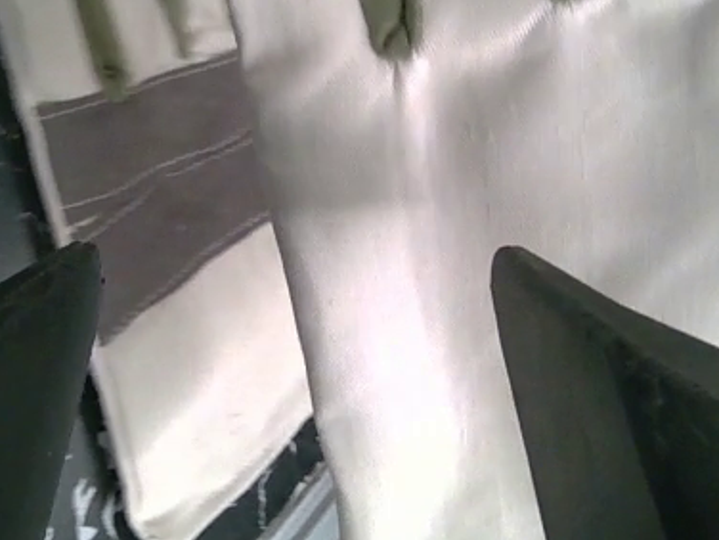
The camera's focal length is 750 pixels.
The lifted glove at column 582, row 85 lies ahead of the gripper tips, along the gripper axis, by 3.0 cm.
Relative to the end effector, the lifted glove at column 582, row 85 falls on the right.
